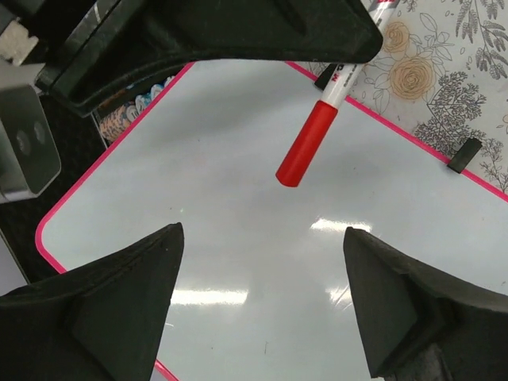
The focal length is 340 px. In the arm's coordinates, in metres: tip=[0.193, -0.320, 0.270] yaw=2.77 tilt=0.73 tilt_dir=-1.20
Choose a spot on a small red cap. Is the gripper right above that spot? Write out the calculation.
Small red cap: at (298, 159)
Going straight down, the gripper lands at: (381, 146)
Error right in the image ≈ 0.003 m
Error up in the image ≈ 0.029 m, after correcting for the viewing angle (in raw pixels, the point is below the landing spot)
Image right, in the arm's axes = (cos(yaw), sin(yaw)) = (cos(2.77), sin(2.77)) = (-0.932, 0.363)
Image up, in the arm's axes = (-sin(yaw), cos(yaw)) = (-0.363, -0.932)
Move = error right × image right + error up × image up = 0.003 × (-0.932, 0.363) + 0.029 × (-0.363, -0.932) = (-0.013, -0.026) m
Target = tip + move = (0.193, -0.320) + (-0.013, -0.026) = (0.180, -0.346) m
Distance to move = √((-0.013)² + (-0.026)²) = 0.029 m
Lined up (within 0.02 m)? 0.029 ≥ 0.02, so no
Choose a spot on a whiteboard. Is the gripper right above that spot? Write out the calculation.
Whiteboard: at (263, 325)
Going straight down, the gripper lands at: (381, 146)
Error right in the image ≈ -0.052 m
Error up in the image ≈ -0.135 m
Image right, in the arm's axes = (cos(yaw), sin(yaw)) = (cos(2.77), sin(2.77)) = (-0.932, 0.363)
Image up, in the arm's axes = (-sin(yaw), cos(yaw)) = (-0.363, -0.932)
Move = error right × image right + error up × image up = -0.052 × (-0.932, 0.363) + (-0.135) × (-0.363, -0.932) = (0.097, 0.107) m
Target = tip + move = (0.193, -0.320) + (0.097, 0.107) = (0.290, -0.213) m
Distance to move = √(0.097² + 0.107²) = 0.144 m
Lined up (within 0.02 m)? 0.144 ≥ 0.02, so no
